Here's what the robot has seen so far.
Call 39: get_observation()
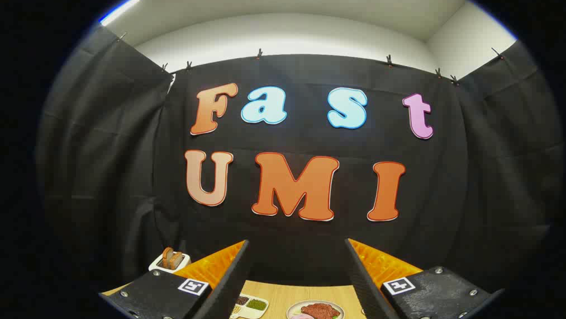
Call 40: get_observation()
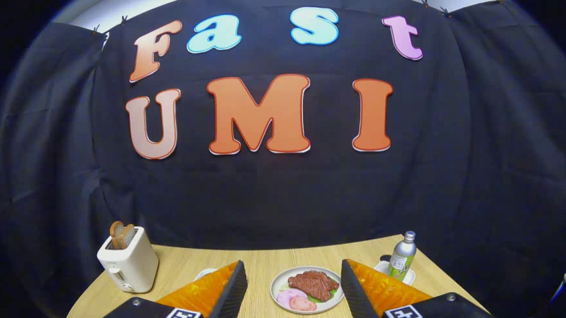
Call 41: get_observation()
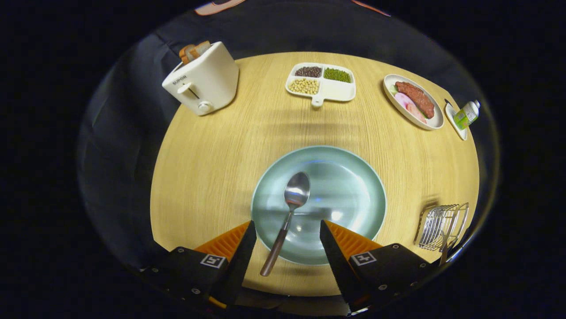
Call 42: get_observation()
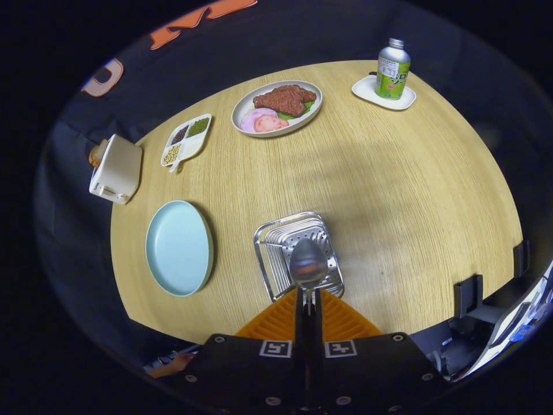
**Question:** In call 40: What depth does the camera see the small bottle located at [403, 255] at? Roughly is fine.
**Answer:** 0.42 m.

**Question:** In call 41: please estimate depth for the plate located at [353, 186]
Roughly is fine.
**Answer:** 0.21 m.

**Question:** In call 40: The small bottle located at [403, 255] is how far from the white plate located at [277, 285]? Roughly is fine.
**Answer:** 0.35 m.

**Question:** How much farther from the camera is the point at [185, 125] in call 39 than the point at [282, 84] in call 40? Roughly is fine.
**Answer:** 0.24 m.

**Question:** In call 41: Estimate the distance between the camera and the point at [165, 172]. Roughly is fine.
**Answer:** 0.29 m.

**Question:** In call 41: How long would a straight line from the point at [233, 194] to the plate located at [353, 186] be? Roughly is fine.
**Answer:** 0.21 m.

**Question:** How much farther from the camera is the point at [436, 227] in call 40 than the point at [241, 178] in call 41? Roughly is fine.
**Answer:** 0.51 m.

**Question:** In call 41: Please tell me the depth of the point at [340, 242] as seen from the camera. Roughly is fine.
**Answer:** 0.09 m.

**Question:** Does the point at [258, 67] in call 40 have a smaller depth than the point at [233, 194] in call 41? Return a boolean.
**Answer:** False

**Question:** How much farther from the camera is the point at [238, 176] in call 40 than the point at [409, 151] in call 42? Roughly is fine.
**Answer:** 0.49 m.

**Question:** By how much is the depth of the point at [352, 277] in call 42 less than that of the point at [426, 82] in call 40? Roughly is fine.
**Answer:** 0.42 m.

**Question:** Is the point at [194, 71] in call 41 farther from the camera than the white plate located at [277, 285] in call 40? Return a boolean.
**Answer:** False

